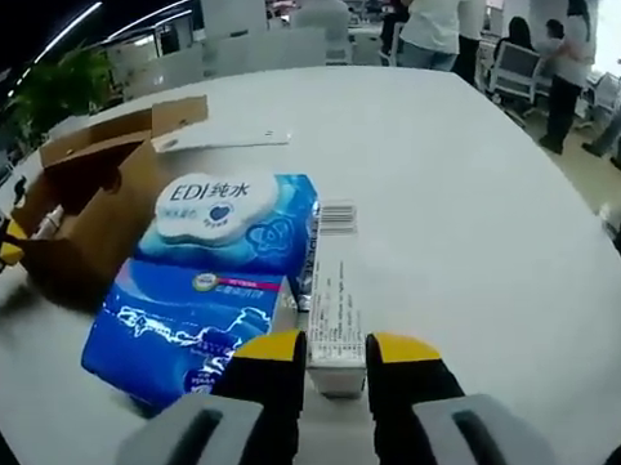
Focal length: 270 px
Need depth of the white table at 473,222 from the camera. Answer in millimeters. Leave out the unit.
257
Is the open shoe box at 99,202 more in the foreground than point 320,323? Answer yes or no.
No
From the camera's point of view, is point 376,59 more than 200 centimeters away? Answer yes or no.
Yes
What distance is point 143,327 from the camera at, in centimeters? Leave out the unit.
13.3
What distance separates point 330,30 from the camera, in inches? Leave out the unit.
82.0
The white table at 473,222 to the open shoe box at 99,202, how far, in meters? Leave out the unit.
0.377
